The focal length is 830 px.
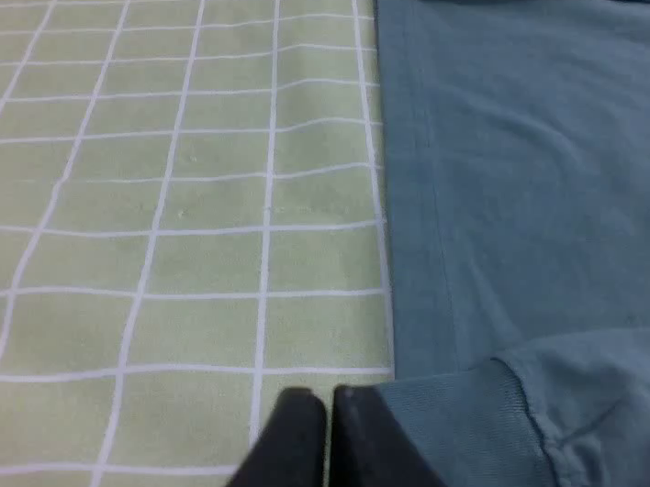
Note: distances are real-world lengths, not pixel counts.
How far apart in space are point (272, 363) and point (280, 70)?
0.717 ft

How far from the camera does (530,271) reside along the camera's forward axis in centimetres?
33.0

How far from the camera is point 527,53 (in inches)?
18.47

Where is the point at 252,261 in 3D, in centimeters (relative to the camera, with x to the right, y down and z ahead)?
(-3.0, 0.8, 33.9)

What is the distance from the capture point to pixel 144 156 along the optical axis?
1.313 feet

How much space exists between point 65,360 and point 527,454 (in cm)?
16.3

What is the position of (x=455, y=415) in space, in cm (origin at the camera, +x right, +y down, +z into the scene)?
(4.3, 5.7, 27.3)

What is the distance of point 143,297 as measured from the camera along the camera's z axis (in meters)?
0.32

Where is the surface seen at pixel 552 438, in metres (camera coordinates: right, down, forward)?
(0.072, 0.062, 0.266)

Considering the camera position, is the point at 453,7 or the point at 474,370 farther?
the point at 453,7

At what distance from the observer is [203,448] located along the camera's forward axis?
0.27 m

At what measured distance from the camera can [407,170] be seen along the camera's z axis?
1.259 feet

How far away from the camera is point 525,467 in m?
0.26

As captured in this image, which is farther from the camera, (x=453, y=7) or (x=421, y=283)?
(x=453, y=7)

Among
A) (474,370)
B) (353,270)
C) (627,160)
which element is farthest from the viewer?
(627,160)

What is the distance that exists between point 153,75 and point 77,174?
99mm

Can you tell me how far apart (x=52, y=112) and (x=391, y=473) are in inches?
15.31

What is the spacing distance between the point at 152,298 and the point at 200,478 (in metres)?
0.09

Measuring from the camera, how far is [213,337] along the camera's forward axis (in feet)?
1.00

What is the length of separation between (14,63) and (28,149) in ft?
0.33

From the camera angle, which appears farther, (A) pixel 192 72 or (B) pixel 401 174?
(A) pixel 192 72

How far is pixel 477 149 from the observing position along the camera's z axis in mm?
396

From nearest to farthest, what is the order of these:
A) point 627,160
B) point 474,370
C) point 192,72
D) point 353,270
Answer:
point 474,370, point 353,270, point 627,160, point 192,72
